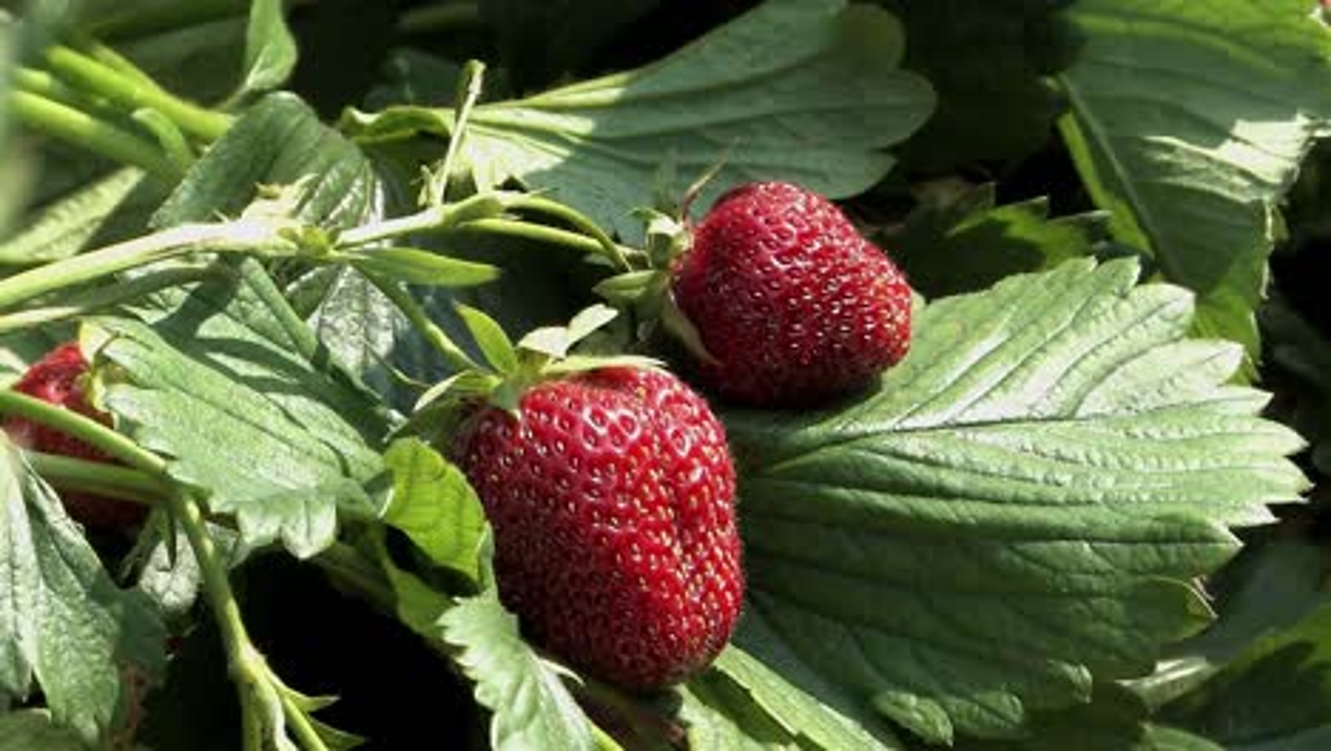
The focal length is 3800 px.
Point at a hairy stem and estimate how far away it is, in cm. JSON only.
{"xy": [538, 234], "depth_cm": 46.4}
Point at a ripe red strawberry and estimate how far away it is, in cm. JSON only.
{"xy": [612, 522], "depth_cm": 43.9}
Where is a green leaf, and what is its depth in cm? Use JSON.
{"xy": [1005, 507], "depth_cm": 47.5}
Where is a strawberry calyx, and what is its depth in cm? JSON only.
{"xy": [521, 365], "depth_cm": 45.0}
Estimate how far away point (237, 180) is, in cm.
48.9
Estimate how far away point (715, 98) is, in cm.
53.7
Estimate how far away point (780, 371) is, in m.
0.480
